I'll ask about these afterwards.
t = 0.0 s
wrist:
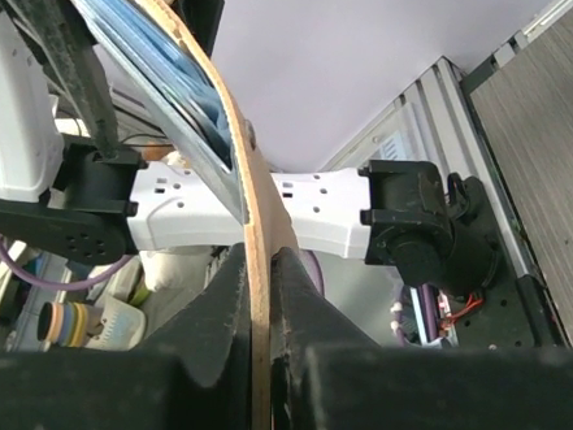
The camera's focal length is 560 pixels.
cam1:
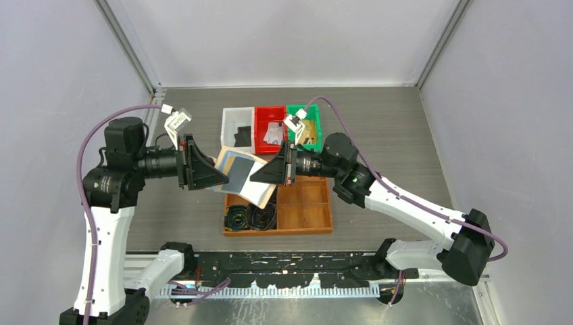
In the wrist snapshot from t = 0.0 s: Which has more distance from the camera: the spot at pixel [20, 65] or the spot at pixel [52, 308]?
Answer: spot at pixel [52, 308]
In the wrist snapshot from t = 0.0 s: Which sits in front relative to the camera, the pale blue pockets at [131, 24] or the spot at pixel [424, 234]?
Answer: pale blue pockets at [131, 24]
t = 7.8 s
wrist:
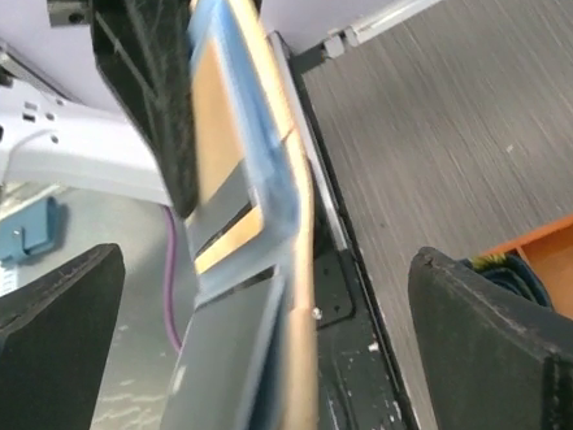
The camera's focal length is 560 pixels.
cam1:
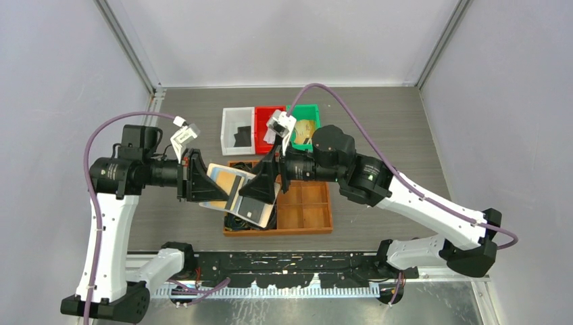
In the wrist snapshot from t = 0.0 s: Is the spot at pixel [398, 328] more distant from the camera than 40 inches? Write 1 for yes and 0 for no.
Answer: 0
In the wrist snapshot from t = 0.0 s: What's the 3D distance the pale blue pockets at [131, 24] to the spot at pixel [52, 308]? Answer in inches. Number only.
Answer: 141.6
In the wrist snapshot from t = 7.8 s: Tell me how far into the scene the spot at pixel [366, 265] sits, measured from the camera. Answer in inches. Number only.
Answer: 21.8
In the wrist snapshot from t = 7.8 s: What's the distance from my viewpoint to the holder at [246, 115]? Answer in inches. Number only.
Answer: 5.4
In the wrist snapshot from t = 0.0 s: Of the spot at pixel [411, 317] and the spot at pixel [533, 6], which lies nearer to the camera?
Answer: spot at pixel [411, 317]
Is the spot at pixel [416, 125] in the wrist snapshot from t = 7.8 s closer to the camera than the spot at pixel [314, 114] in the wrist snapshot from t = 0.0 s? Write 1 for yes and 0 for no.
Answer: 1
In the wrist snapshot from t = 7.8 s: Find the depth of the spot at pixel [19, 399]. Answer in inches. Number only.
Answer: 3.5
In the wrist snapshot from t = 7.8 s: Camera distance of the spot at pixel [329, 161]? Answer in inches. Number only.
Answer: 25.2
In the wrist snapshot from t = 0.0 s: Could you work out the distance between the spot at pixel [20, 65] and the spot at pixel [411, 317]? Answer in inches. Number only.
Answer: 16.8
